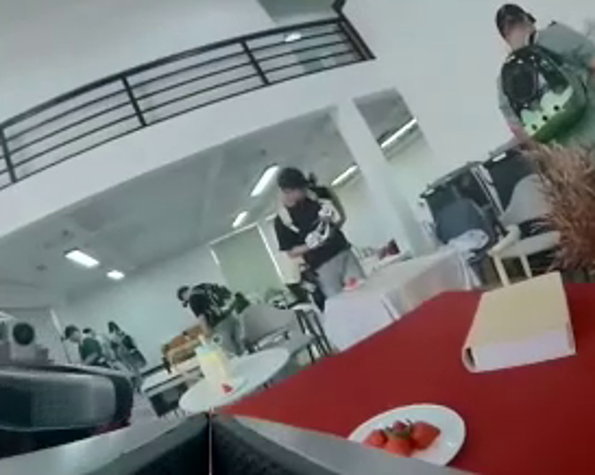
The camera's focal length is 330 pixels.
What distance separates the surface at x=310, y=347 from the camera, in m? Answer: 2.41 meters
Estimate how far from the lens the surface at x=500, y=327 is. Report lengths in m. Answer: 0.48 meters
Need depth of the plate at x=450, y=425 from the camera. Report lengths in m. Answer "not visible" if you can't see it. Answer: 0.36 meters
